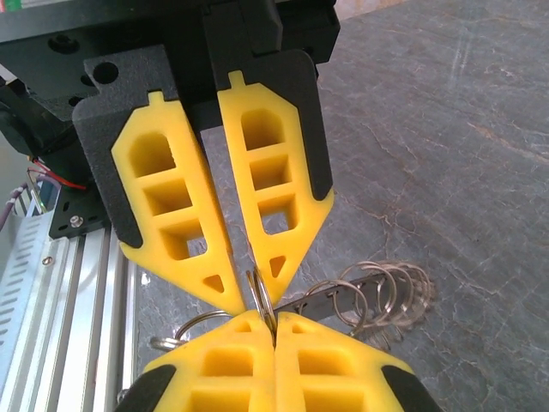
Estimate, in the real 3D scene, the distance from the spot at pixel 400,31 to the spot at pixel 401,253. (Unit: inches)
about 16.8 inches
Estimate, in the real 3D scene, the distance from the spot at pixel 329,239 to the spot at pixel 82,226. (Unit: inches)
about 10.7 inches
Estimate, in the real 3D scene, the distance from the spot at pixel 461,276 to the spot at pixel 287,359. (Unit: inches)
about 9.7 inches
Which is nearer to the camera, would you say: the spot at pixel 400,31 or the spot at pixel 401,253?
the spot at pixel 401,253
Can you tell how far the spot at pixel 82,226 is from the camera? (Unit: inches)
about 14.5 inches
